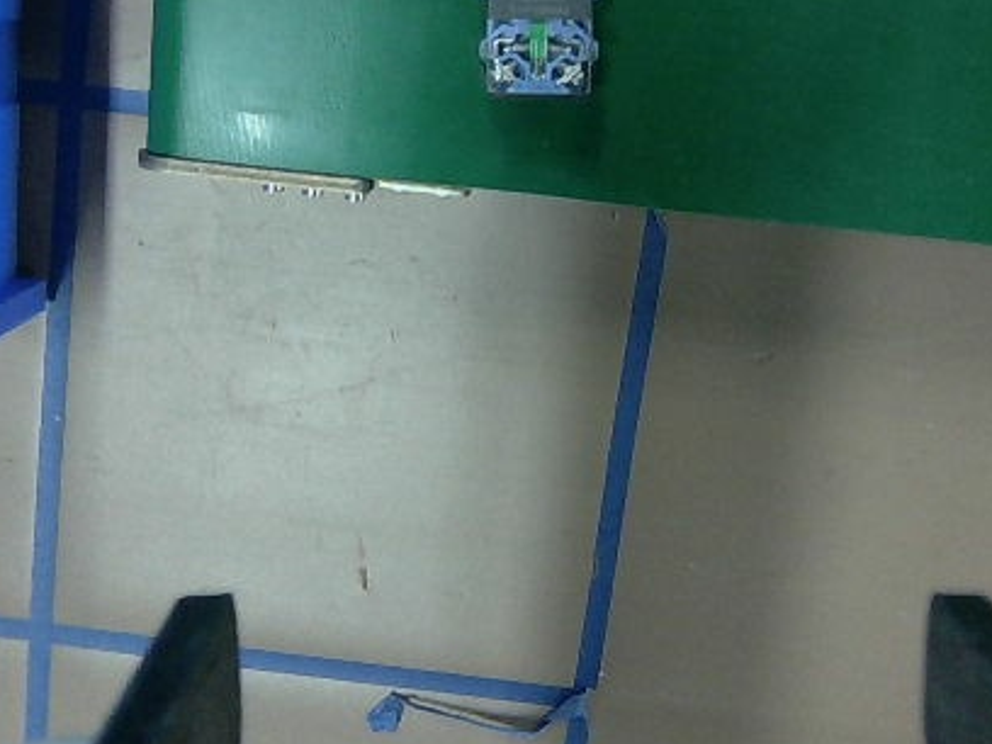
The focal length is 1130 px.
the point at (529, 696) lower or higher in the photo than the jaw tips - lower
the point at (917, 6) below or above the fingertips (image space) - above
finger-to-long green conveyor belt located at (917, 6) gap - 10.9in
